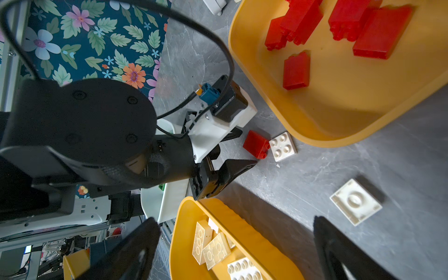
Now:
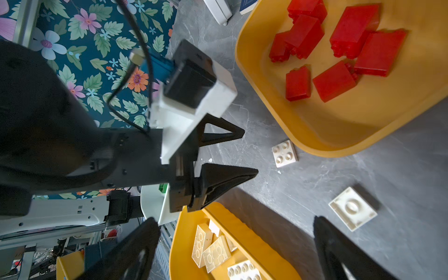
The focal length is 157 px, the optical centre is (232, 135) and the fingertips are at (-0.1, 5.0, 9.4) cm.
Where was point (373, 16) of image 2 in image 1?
out of view
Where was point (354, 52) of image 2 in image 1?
[355, 33]
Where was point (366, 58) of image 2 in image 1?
[369, 39]
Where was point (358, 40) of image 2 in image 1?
[359, 20]
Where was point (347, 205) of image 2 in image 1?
[350, 199]
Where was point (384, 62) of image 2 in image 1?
[387, 42]
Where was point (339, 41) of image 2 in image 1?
[339, 21]
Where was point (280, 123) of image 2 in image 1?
[277, 114]
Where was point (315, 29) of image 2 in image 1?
[312, 10]
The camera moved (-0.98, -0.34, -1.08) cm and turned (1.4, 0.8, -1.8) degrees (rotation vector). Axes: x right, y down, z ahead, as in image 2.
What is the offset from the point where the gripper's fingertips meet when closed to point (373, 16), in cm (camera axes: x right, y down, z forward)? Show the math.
Same point in image 1: out of view, so can't triangulate
Estimated depth ~ 17.7 cm
Right of the camera ~ 15.9 cm
Down from the camera ~ -12.6 cm
Offset = (right, down, depth) - fingertips = (15.9, -12.6, 17.7) - (-0.1, 5.0, 9.4) = (16.0, -17.6, 8.3) cm
Between the fingers? no
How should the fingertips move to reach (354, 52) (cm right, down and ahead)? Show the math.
Same point in image 1: (355, 33)
Lens distortion: small
Without the rotation = (355, 33) rotated by (-1.4, -0.8, 1.8) degrees = (353, 43)
Parallax in y = 43 - 52 = -9 px, too small to triangulate
Estimated depth ~ 19.4 cm
Right of the camera ~ 15.0 cm
Down from the camera ~ -9.6 cm
Offset = (right, down, depth) - fingertips = (15.0, -9.6, 19.4) - (-0.1, 5.0, 9.4) = (15.1, -14.6, 10.0) cm
Between the fingers? no
